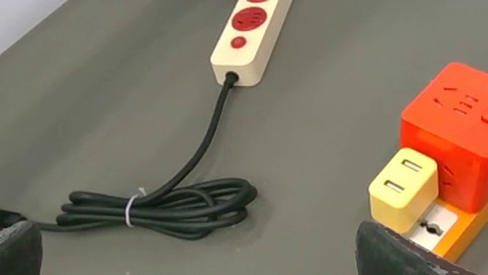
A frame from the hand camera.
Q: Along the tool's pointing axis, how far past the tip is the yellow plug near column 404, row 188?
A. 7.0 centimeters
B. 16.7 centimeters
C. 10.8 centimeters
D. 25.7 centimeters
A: C
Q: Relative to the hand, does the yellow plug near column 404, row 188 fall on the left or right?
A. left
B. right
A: B
